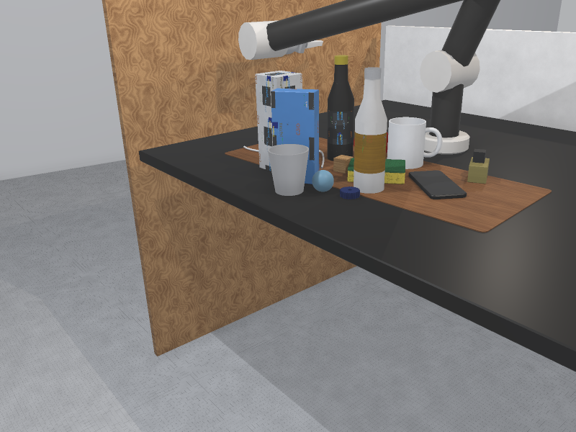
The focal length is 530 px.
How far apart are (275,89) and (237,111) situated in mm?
544

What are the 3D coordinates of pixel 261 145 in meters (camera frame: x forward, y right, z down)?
(1.176, -0.059, -0.154)

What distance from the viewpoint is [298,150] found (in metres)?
1.060

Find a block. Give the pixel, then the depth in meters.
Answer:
[478,171], 1.061 meters

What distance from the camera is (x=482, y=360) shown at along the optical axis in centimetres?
159.8

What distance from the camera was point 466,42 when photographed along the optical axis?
116.3 centimetres

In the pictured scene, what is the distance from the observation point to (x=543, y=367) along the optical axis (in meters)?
1.560

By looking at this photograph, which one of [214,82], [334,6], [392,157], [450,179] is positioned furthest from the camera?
[214,82]

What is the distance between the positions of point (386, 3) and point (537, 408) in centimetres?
109.6

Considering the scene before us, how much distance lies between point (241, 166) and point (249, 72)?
1.539 feet

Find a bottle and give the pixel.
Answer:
(370,137)

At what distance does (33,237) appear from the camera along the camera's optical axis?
249.7 centimetres

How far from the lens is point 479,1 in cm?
110.5

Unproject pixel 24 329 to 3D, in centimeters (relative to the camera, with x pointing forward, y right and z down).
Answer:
(180.8, -89.2, 38.4)

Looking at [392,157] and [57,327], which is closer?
[392,157]

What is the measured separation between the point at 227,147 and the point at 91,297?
974 millimetres

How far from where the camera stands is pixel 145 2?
1.319 meters

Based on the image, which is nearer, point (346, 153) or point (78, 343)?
point (346, 153)

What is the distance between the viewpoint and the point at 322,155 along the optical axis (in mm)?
1261

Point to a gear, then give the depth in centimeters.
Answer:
(350,192), 100.4 centimeters
